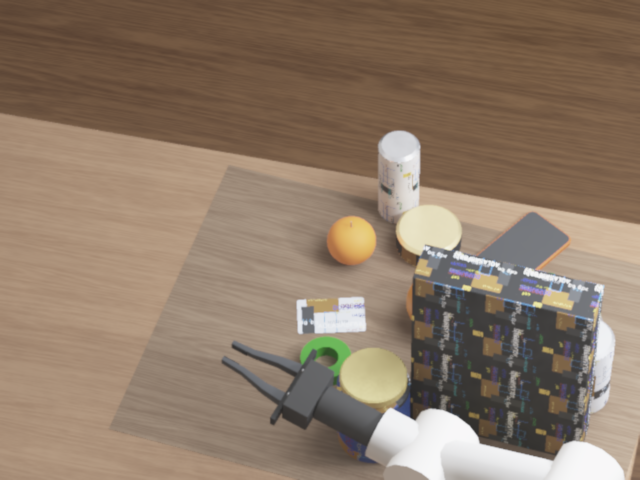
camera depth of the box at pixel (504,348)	3.18 metres
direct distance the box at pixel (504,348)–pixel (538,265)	0.33 metres
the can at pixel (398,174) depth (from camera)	3.47 metres
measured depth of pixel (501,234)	3.53 metres
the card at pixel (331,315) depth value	3.46 metres
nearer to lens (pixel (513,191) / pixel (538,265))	Pixel (538,265)
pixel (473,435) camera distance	3.10 metres
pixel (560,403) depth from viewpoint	3.23 metres
